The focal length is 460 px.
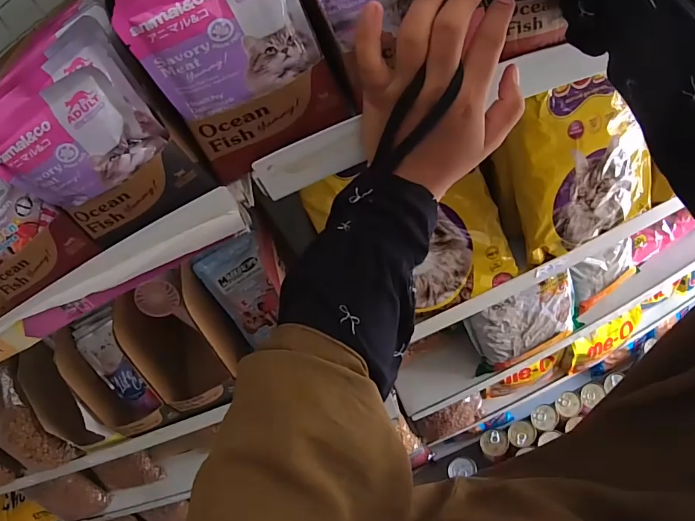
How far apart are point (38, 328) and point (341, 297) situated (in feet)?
0.840

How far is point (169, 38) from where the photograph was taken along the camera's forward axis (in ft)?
0.686

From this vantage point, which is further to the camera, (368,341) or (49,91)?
(368,341)

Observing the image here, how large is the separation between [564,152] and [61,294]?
0.474 m

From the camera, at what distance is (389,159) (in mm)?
290

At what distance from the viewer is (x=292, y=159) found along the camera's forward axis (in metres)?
0.304

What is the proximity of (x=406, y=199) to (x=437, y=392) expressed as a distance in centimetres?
58.2

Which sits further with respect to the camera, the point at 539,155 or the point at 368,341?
the point at 539,155

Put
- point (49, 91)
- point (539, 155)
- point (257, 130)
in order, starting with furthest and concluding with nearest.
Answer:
point (539, 155) → point (257, 130) → point (49, 91)

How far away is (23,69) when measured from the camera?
0.206 meters

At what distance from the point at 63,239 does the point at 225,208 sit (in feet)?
0.394

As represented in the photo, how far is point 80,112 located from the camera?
0.660ft

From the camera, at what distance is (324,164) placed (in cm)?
31.5

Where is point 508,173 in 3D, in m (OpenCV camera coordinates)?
(0.173, -0.096, 0.473)

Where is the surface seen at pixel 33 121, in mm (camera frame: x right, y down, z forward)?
(-164, -76, 193)

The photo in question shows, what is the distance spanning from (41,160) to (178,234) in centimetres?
11.5

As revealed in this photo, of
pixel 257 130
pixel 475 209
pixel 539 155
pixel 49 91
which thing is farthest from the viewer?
pixel 475 209

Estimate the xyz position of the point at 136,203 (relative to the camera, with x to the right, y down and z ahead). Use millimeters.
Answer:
(-139, -39, 282)

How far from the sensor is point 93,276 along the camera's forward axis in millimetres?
305

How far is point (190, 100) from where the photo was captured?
25.1cm

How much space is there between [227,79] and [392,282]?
159mm

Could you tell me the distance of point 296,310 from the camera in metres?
0.298
